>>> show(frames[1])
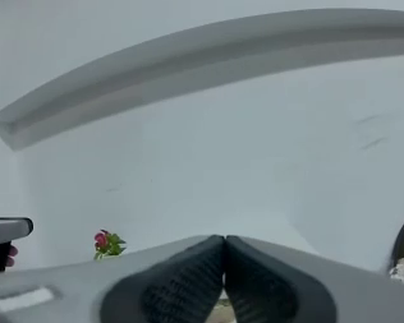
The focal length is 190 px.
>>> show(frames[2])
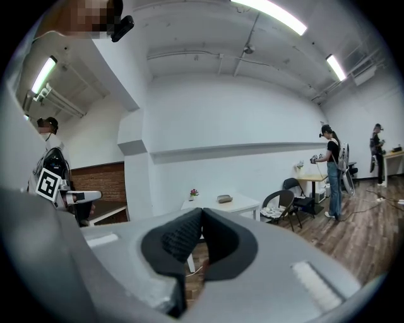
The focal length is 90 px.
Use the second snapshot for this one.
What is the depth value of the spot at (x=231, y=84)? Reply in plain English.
155.8 centimeters, roughly.
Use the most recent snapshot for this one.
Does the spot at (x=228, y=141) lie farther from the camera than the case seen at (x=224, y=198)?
Yes
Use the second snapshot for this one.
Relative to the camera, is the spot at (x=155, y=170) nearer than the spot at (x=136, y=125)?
No
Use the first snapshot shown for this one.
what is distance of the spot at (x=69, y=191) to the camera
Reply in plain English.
It's 78.3 centimeters away.
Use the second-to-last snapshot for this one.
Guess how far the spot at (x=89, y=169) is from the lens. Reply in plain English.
Roughly 76.4 centimeters.
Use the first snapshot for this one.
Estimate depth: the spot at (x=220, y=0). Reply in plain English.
Depth: 51.4 centimeters.
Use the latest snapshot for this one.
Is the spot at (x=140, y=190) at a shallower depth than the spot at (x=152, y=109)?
Yes
